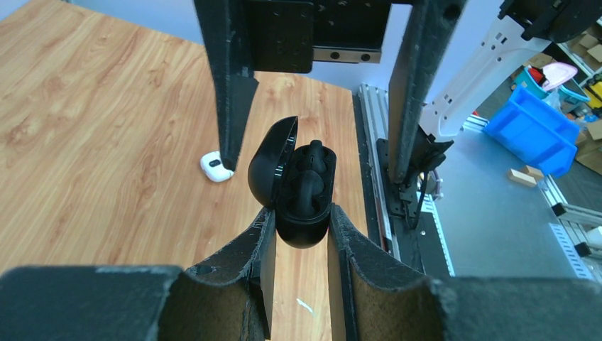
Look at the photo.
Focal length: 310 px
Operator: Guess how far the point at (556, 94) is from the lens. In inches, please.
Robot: Approximately 121.5 in.
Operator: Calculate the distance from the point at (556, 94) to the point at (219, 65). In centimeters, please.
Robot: Approximately 398.7 cm.
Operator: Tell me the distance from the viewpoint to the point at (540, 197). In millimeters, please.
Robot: Approximately 792 mm.
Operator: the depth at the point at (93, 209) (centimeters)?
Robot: Approximately 40.9 cm.
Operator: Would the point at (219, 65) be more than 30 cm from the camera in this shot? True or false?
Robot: False.
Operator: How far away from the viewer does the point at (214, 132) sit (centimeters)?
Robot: Approximately 56.1 cm.
